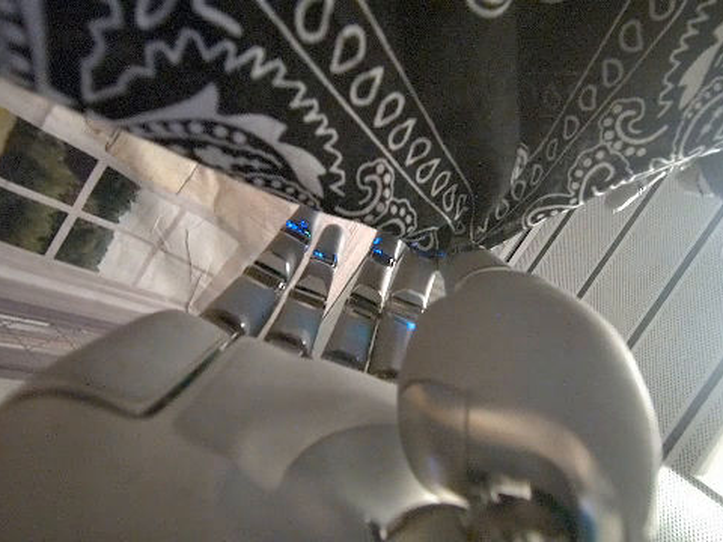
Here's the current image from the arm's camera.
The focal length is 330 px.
From the camera, how far is the point at <98, 136>?
=> Around 51.4 centimetres.
what depth is the point at <627, 324> at
=> Its depth is about 105.6 centimetres.
The point at <625, 211> — depth?
=> About 120.0 centimetres from the camera.
Find the depth of the point at <609, 300>.
=> Close to 111.5 centimetres.
